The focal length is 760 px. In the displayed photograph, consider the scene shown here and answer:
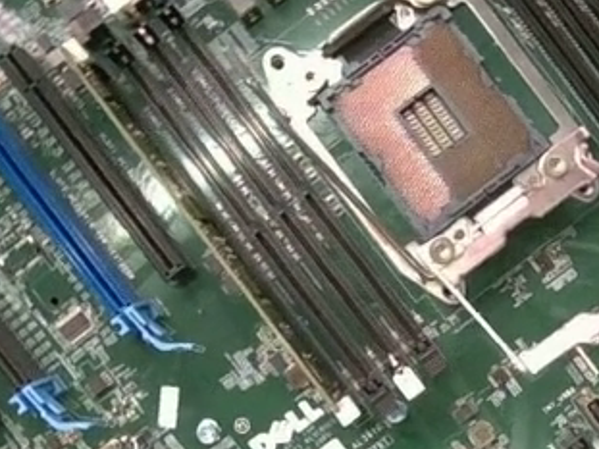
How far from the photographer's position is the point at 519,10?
0.820 ft

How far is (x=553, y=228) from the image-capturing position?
245mm

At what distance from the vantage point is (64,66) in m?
0.27

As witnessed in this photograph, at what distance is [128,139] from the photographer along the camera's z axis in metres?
0.26

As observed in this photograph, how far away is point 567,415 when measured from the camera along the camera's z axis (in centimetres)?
23.8

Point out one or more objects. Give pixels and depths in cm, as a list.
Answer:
- open socket [436,118]: 25.3 cm

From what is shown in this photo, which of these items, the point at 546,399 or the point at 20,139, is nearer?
the point at 546,399

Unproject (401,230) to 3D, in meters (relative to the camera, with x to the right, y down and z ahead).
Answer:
(0.034, 0.002, 0.251)

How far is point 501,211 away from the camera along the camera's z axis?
24.1 centimetres

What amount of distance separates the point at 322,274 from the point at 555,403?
89mm

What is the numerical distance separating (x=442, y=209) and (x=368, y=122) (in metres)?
0.04

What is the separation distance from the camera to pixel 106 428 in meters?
0.26

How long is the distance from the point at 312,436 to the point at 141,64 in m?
0.13

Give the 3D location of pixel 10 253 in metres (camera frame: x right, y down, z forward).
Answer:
(-0.095, 0.011, 0.268)

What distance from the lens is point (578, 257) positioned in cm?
24.3

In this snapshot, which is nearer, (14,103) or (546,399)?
(546,399)

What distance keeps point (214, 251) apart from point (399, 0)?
0.10 m

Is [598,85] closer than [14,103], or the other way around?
[598,85]
